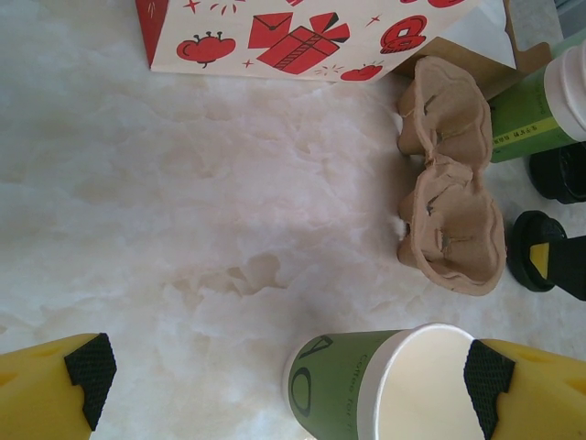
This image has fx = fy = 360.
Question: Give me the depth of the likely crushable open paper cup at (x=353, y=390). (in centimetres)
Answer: 16.4 cm

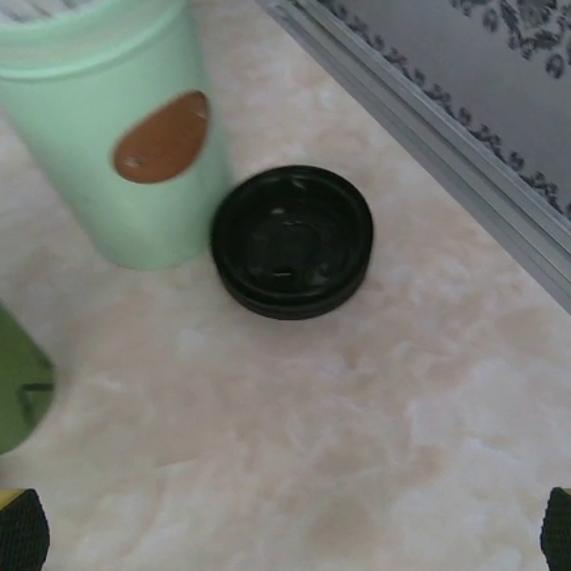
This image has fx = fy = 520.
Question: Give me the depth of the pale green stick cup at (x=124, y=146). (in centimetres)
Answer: 23.9 cm

